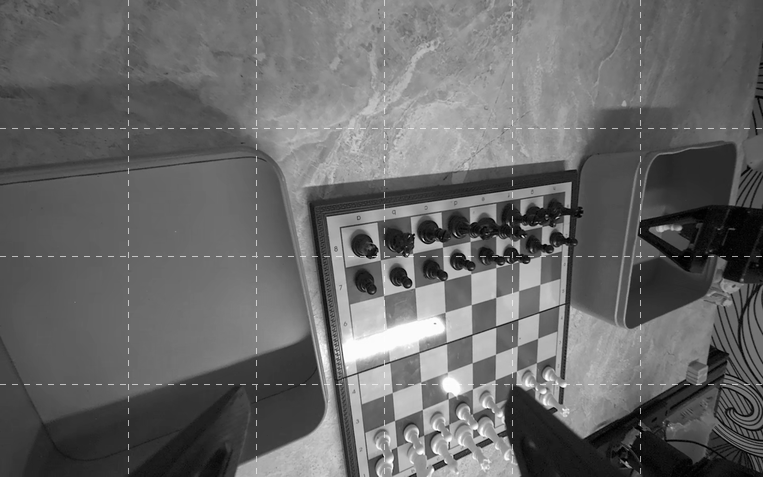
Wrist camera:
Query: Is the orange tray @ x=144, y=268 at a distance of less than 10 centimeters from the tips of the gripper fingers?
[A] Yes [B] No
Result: B
